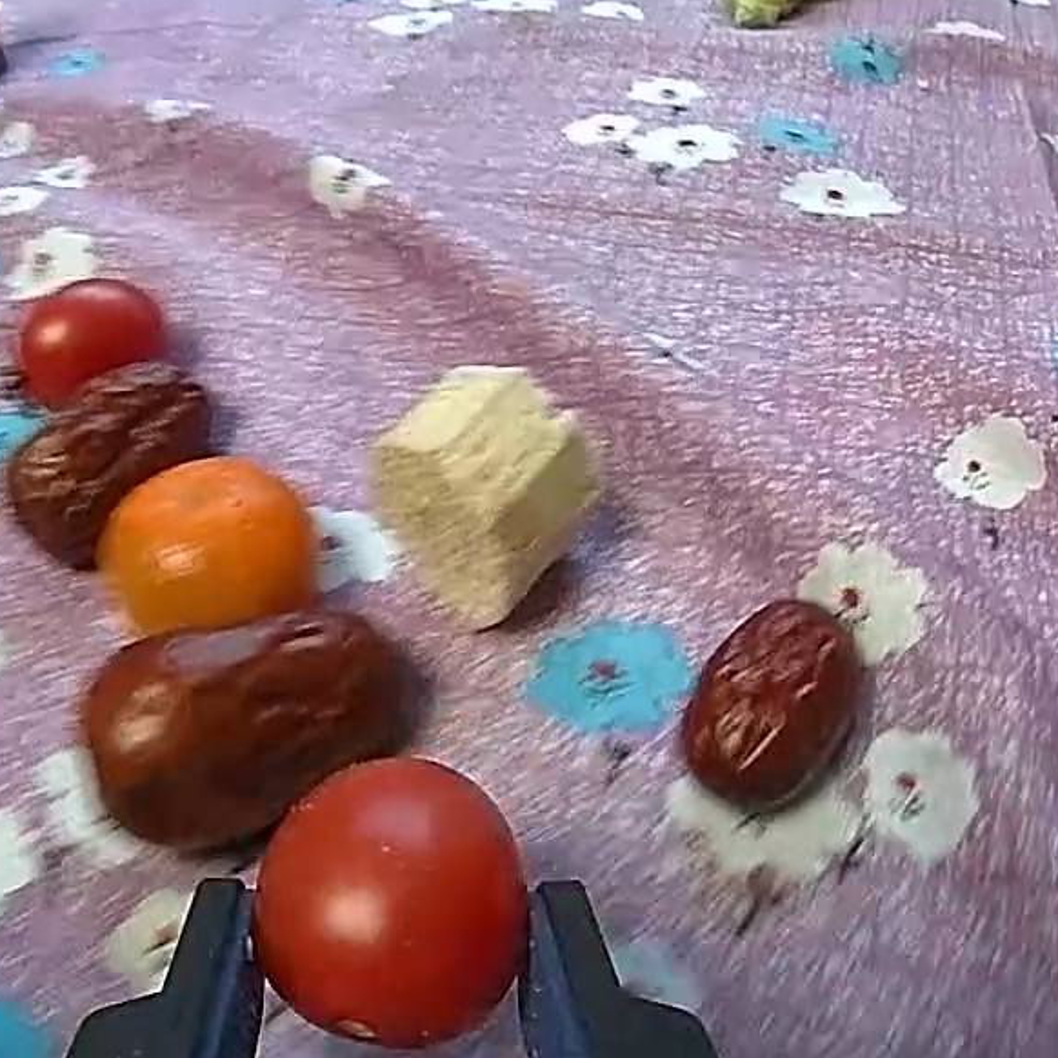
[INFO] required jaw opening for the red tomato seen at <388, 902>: 29mm
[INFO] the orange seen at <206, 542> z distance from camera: 167mm
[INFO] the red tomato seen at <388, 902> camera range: 109mm
